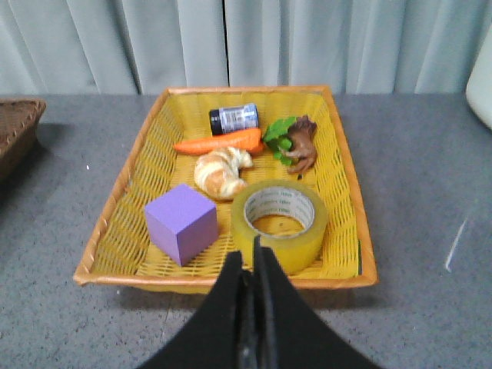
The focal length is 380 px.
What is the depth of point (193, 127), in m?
0.660
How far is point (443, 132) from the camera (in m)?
0.653
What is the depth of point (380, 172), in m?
0.573
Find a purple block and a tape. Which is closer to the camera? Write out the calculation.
Purple block: at (181, 217), depth ≈ 41.4 cm
Tape: at (289, 199), depth ≈ 46.9 cm
Compare the depths: 41.4 < 46.9
Closer: purple block
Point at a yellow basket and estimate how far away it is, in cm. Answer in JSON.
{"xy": [120, 254], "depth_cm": 41.8}
